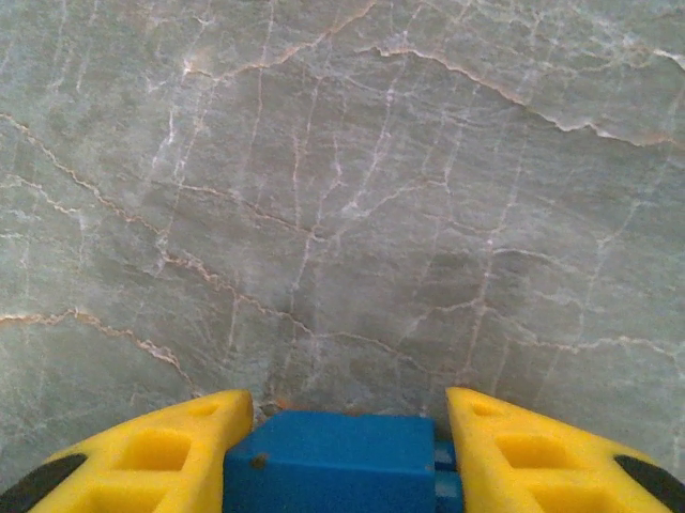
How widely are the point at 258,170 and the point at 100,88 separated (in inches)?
2.58

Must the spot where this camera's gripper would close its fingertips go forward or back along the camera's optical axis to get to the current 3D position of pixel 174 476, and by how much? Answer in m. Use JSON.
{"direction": "back", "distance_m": 0.035}

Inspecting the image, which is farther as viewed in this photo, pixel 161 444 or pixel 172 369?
pixel 172 369

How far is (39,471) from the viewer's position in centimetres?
6.0

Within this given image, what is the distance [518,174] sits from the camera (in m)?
0.100

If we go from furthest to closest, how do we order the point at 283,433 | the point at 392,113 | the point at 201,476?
the point at 392,113 → the point at 283,433 → the point at 201,476

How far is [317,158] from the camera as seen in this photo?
11.3 cm

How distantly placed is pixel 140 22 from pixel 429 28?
9.2 cm

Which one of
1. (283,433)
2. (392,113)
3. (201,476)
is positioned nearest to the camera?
(201,476)

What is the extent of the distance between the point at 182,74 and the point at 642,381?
146mm

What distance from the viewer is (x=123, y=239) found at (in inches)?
4.98

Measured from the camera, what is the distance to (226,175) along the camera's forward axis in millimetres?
120

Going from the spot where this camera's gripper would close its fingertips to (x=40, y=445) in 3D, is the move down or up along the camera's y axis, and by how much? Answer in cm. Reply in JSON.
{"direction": "down", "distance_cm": 2.4}

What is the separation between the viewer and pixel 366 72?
4.41 inches

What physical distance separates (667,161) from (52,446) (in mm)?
182

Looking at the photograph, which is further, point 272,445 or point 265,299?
point 265,299

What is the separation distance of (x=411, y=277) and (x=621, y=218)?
4.9 cm

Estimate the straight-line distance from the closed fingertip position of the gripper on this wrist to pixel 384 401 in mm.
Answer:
13

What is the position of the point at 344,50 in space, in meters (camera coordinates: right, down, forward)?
(-0.001, -0.056, 0.114)

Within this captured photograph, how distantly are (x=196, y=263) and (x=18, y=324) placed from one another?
0.068 m

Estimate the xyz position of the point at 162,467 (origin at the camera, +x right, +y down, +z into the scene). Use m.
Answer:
(-0.032, 0.037, 0.072)

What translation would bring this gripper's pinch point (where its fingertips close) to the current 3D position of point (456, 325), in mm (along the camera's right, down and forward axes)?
(26, -18, 7)

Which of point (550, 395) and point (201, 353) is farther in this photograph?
point (201, 353)

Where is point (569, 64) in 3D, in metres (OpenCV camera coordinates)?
(0.053, -0.045, 0.099)

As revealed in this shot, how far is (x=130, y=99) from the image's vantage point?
0.430ft

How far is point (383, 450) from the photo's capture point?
0.256ft

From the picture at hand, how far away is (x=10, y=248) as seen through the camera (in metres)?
0.138
